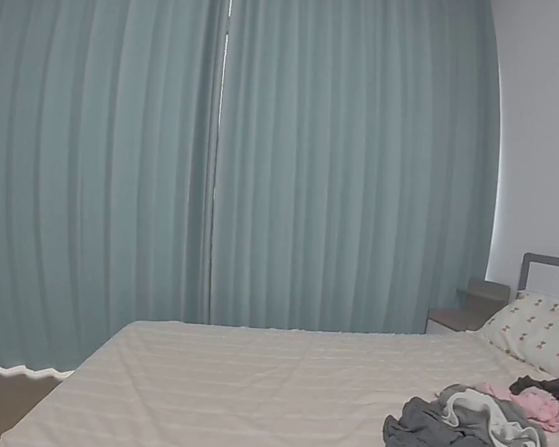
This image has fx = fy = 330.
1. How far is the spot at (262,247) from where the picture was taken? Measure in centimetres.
Approx. 161.6 centimetres.
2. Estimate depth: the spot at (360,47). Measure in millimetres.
Approx. 1720 millimetres.
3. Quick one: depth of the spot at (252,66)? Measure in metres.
Approx. 1.621 metres.
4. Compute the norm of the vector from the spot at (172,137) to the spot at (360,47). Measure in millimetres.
Approx. 1102 millimetres.
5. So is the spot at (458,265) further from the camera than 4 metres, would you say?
Nope.
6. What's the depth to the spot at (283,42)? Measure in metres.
Approx. 1.652 metres.
